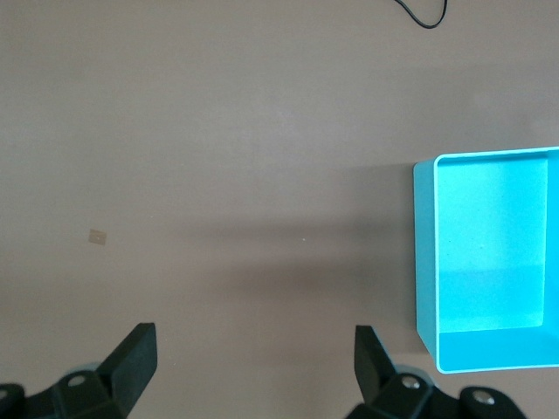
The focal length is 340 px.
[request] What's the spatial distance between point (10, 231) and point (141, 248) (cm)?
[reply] 22.5cm
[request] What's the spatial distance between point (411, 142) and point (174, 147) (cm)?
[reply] 38.9cm
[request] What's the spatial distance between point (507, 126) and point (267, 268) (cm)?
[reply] 46.0cm
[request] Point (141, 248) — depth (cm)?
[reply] 57.2cm
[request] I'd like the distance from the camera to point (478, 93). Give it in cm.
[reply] 54.2cm
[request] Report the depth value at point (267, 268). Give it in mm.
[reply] 575mm
